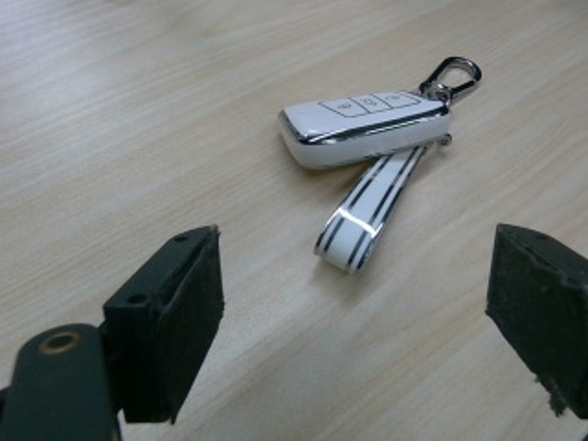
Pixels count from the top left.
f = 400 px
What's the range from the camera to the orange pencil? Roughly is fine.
The camera can't see the orange pencil from here.
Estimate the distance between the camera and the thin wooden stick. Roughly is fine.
I'd need a view that shows the thin wooden stick, and this one doesn't.
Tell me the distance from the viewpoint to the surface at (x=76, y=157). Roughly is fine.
Roughly 174 mm from the viewpoint.
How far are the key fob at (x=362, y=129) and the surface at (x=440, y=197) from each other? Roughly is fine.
46 mm or so.
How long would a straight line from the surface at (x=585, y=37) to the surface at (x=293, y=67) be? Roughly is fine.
They're about 183 mm apart.
